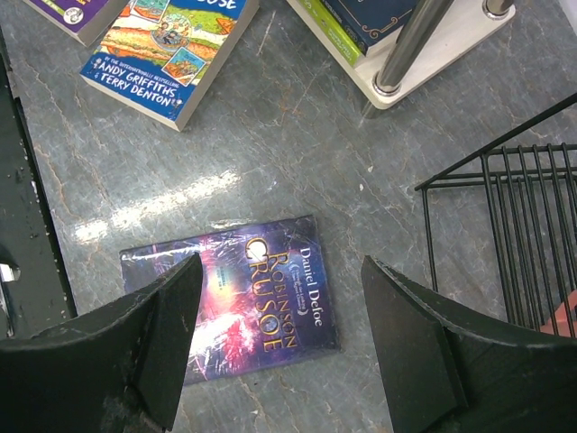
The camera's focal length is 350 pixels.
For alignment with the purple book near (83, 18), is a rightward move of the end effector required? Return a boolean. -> False
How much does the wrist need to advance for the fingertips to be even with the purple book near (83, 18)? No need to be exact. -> Roughly 0.37 metres.
